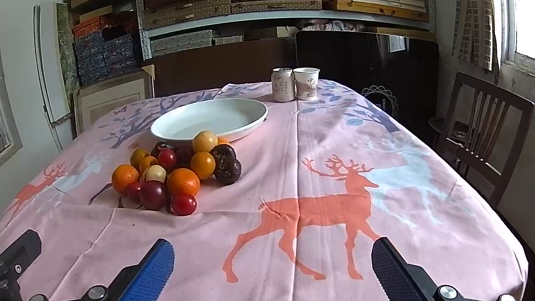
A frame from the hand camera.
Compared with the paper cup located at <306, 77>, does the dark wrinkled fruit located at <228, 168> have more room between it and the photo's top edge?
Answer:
yes
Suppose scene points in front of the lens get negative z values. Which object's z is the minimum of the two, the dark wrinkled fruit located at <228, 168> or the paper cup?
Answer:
the paper cup
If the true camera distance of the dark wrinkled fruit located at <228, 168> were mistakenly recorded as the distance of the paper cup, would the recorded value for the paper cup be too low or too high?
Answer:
too low
